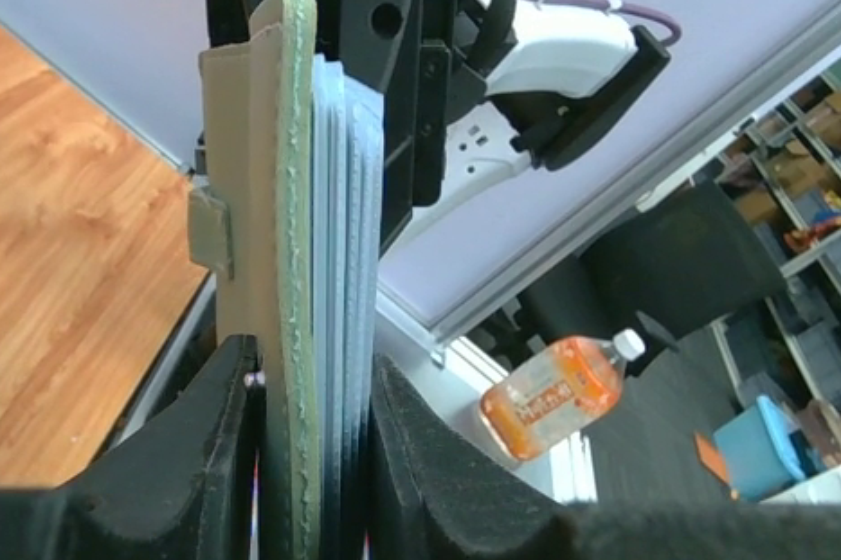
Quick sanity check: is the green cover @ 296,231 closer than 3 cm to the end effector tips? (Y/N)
N
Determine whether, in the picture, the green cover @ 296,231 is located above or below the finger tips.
above
